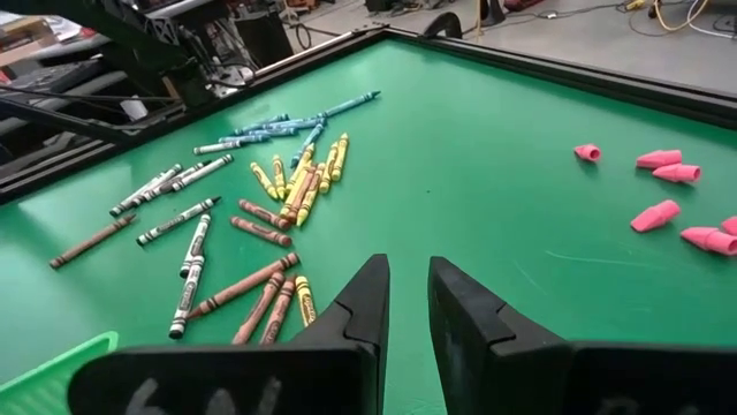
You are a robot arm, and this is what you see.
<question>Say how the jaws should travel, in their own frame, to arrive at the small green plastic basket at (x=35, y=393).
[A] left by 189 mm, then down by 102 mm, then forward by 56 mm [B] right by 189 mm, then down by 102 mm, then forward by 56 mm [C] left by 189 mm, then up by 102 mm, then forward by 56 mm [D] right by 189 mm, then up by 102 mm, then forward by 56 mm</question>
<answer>A</answer>
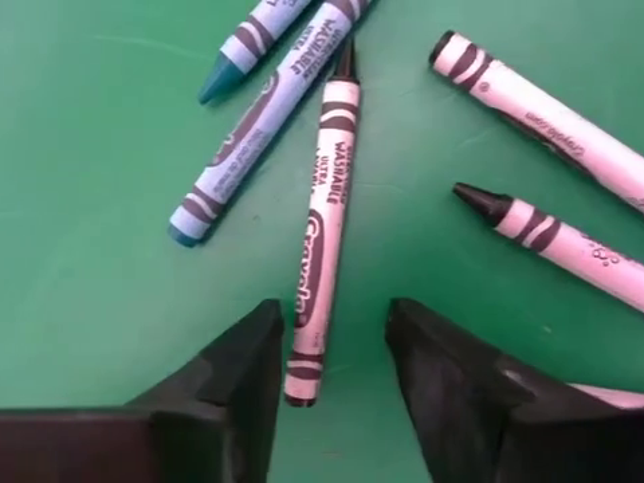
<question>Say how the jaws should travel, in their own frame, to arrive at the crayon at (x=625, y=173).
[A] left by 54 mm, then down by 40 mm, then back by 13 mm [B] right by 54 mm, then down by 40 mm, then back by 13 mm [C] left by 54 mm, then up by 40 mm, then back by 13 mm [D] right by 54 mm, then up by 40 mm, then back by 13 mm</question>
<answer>D</answer>
